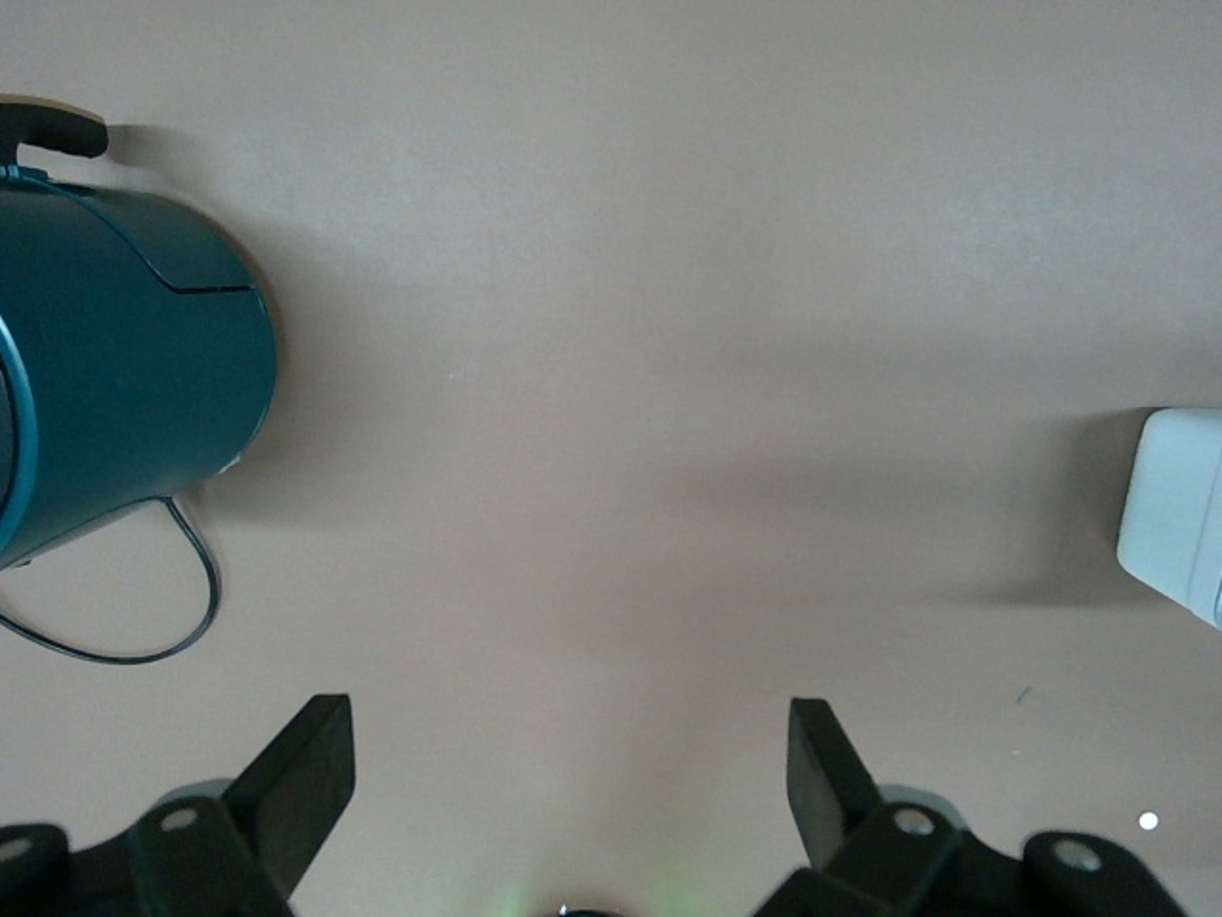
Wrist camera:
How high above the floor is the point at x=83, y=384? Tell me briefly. Its height is 220 millimeters.
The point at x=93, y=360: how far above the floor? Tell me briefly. It's 210 millimeters up.
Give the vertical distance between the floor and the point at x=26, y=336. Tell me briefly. It's 247 millimeters up.
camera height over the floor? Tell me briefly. It's 590 millimeters up.
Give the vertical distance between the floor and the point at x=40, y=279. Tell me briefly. It's 219 millimeters up.
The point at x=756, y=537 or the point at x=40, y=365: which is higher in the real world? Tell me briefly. It's the point at x=40, y=365.
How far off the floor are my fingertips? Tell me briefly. The tips are 447 millimeters up.
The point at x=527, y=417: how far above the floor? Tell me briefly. It's 0 millimeters up.
